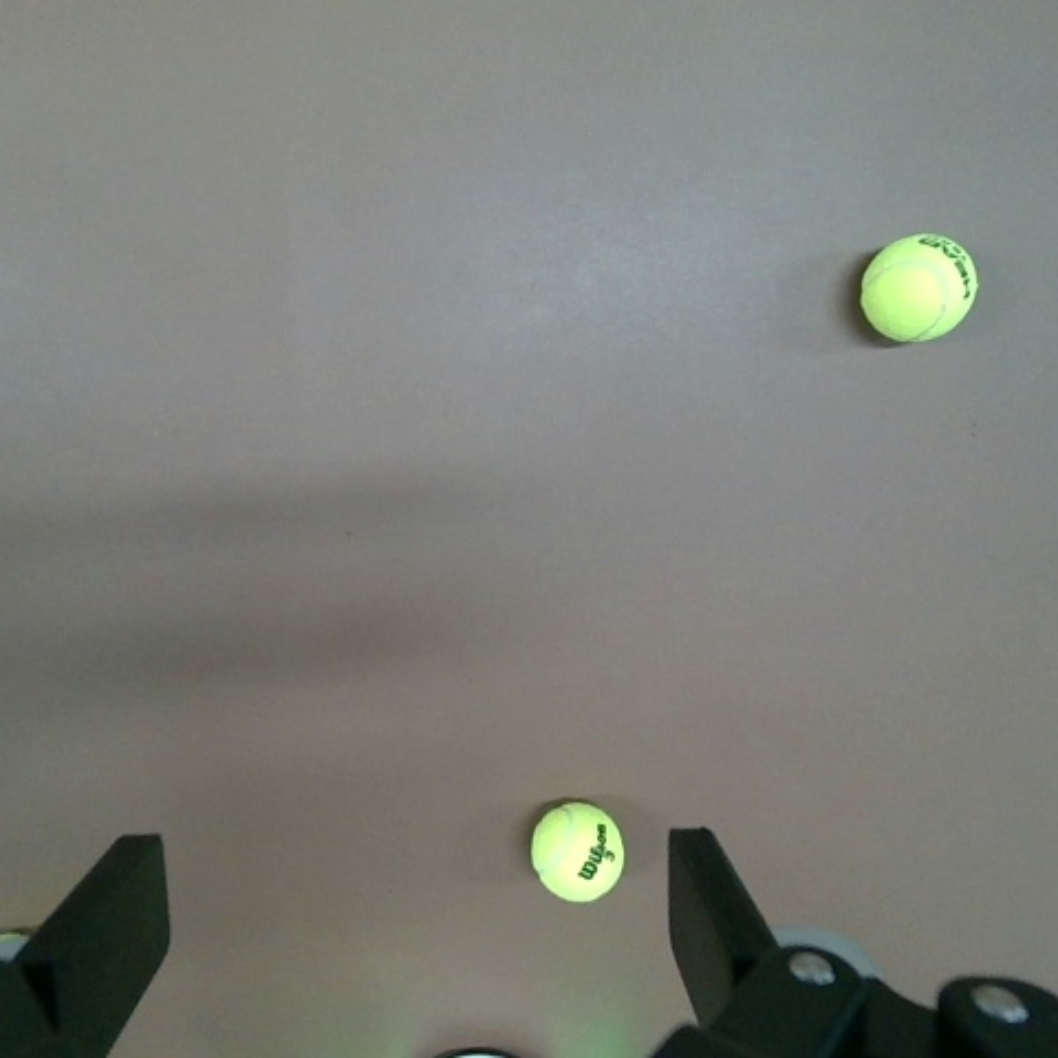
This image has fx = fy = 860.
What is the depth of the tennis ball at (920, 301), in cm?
52.7
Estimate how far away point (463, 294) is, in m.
0.586
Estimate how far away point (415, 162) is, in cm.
56.9
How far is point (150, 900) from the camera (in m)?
0.147
